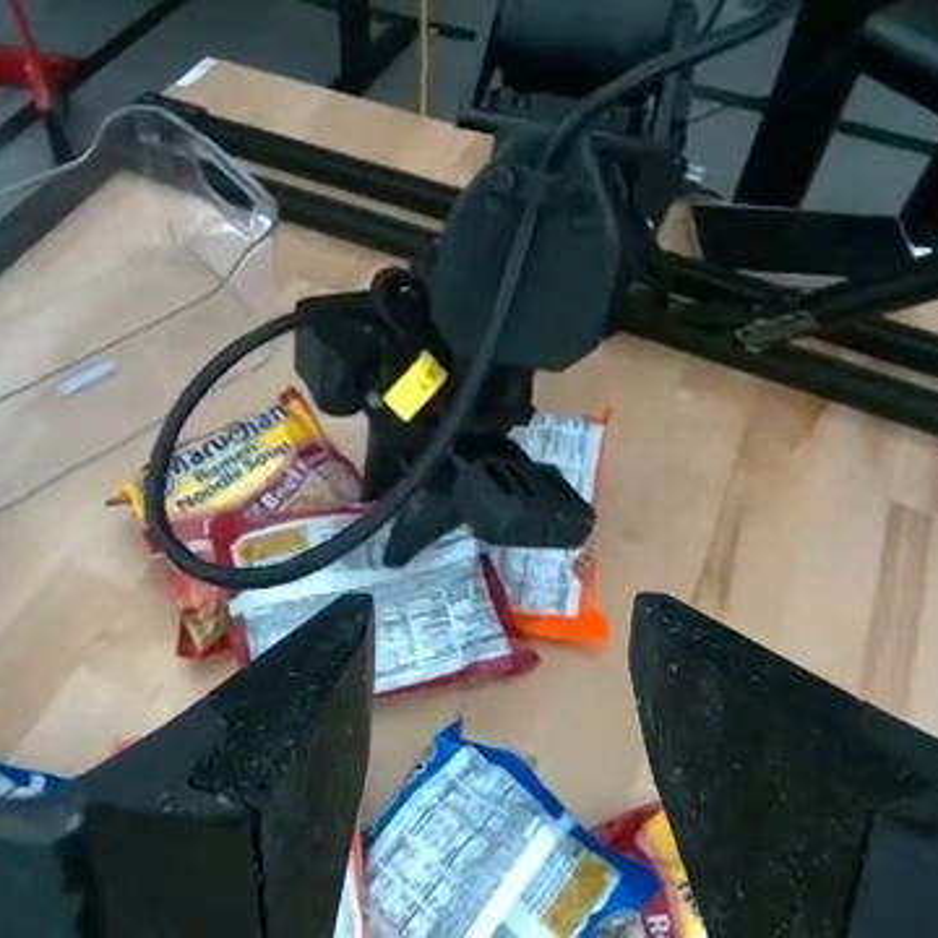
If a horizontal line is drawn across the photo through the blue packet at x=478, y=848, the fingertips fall above it.
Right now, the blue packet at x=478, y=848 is 0.29 m from the gripper tips.
